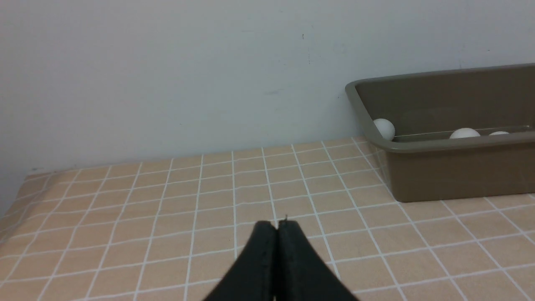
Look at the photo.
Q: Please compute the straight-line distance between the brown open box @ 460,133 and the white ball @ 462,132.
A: Around 3 mm.
